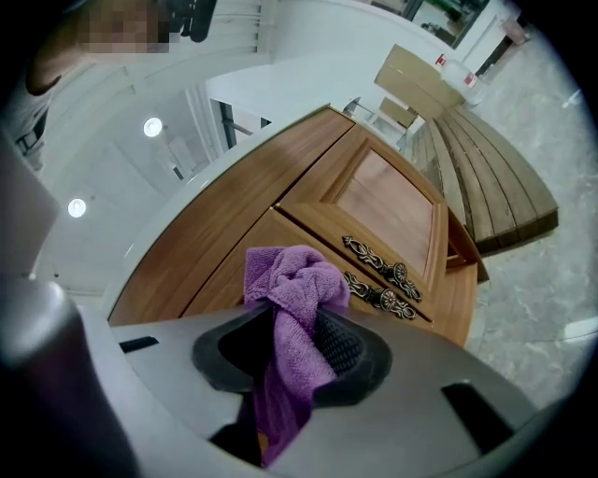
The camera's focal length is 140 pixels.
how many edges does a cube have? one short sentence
A cube has 12 edges.
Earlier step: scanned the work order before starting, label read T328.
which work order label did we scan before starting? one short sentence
The work order label was T328.
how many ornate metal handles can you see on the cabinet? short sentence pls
There are two ornate metal handles.
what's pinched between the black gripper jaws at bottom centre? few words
A twisted, knotted cloth
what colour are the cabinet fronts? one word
Brown
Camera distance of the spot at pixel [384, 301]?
Roughly 0.115 meters
